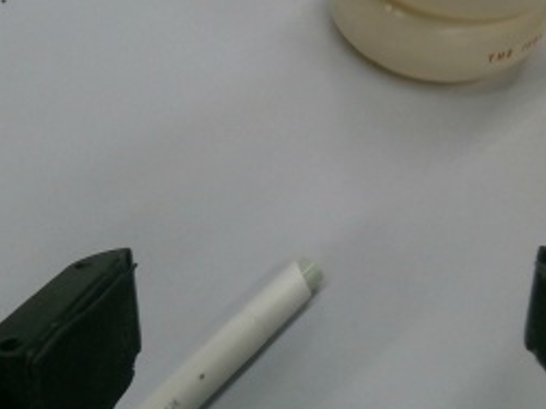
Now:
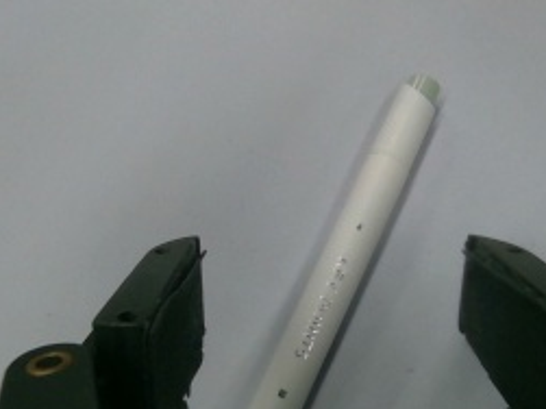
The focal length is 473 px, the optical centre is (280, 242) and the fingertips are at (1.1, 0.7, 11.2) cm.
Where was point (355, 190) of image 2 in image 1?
[214, 339]
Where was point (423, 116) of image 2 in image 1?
[297, 296]
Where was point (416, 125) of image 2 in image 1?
[288, 302]
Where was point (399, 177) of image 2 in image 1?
[257, 340]
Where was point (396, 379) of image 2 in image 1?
out of view
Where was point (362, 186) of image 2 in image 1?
[221, 338]
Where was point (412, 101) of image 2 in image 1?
[292, 281]
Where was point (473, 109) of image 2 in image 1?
[342, 305]
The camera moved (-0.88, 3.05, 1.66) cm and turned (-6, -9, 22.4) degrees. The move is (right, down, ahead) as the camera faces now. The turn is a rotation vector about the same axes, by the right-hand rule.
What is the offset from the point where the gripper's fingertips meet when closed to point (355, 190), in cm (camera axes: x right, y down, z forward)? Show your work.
Match in image 1: (214, 339)
Lens distortion: small
Without the rotation = (214, 339) rotated by (6, 9, -22.4) degrees = (319, 292)
Shift in y = 292 − 190 = 102 px
Pixels from centre = 292 − 242 = 50 px
Depth = (focal length × move down − pixels from centre × move ahead) / shift = (473 × 3.05 − 50 × 1.66) / 102 = (1442.65 − 83) / 102 = 1359.65 / 102 = 13.3 cm
Right of the camera = (x − centre x) × depth / focal length = (355 − 280) × 13.3 / 473 = 2.1 cm
Down from the camera = (y − centre y) × depth / focal length = (190 − 242) × 13.3 / 473 = -1.5 cm
Offset = (right, down, depth) − fingertips = (2.1, -1.5, 13.3) − (1.1, 0.7, 11.2) = (1.0, -2.2, 2.1) cm
Would the fingertips close on that exact spot? no
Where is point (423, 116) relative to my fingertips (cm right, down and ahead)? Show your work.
Match in image 1: (297, 296)
Lens distortion: small
Without the rotation = (297, 296) rotated by (6, 9, -22.4) degrees = (380, 223)
Shift in y = 223 − 116 = 107 px
Pixels from centre = 223 − 242 = -19 px
Depth = (focal length × move down − pixels from centre × move ahead) / shift = (473 × 3.05 − (-19) × 1.66) / 107 = (1442.65 − (-31.54)) / 107 = 1474.19 / 107 = 13.8 cm
Right of the camera = (x − centre x) × depth / focal length = (423 − 280) × 13.8 / 473 = 4.2 cm
Down from the camera = (y − centre y) × depth / focal length = (116 − 242) × 13.8 / 473 = -3.7 cm
Offset = (right, down, depth) − fingertips = (4.2, -3.7, 13.8) − (1.1, 0.7, 11.2) = (3.1, -4.4, 2.6) cm
Would the fingertips close on that exact spot? no
